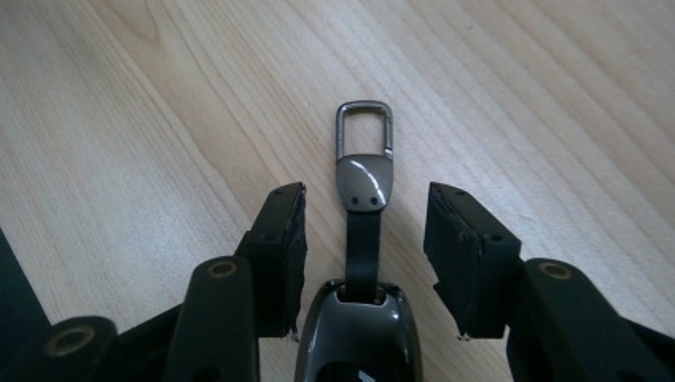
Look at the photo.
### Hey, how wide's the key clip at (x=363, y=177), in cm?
Roughly 2.1 cm

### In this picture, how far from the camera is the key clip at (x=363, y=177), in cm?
Roughly 12.2 cm

